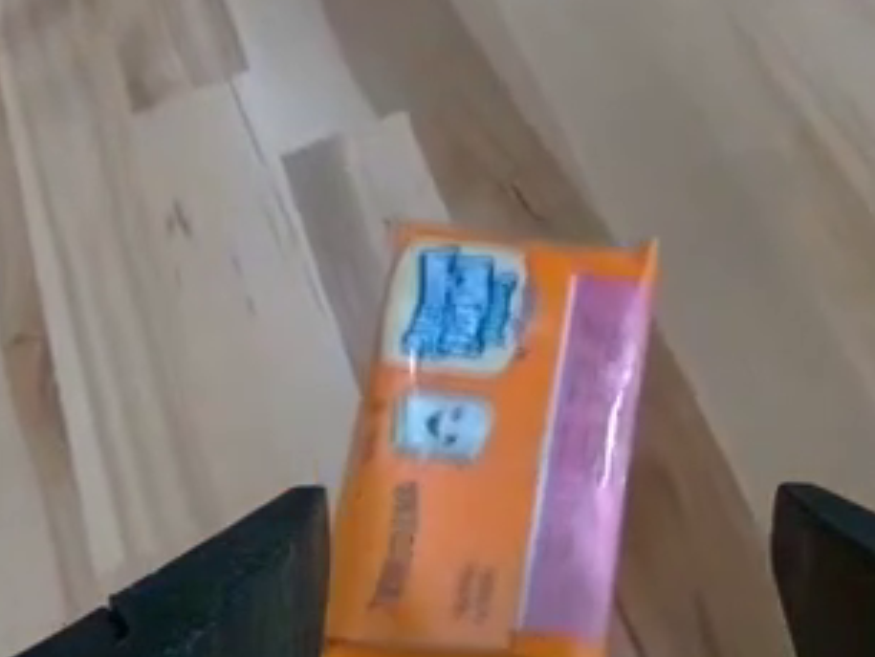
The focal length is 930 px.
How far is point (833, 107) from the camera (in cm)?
29.0
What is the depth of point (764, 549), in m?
0.24
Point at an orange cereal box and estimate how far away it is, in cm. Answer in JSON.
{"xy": [477, 523], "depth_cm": 12.8}
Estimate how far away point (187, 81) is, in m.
0.33
